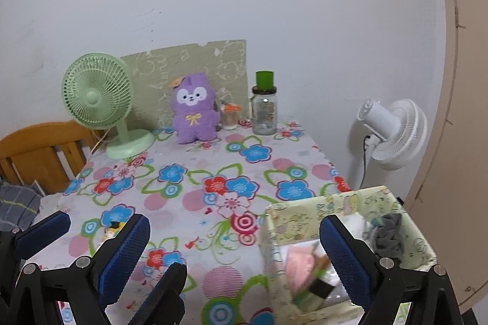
In the depth comparison of the purple plush toy @ (196, 113) and the green desk fan @ (99, 99), the closer one is the green desk fan.
The estimated width of the purple plush toy @ (196, 113) is 0.13 m.
Given the table @ (201, 197) and the green cup @ (264, 79), the farther one from the lens is the green cup.
Given the white fan @ (397, 134) and the gray scrunched-up cloth @ (389, 237), the farther one from the lens is the white fan.
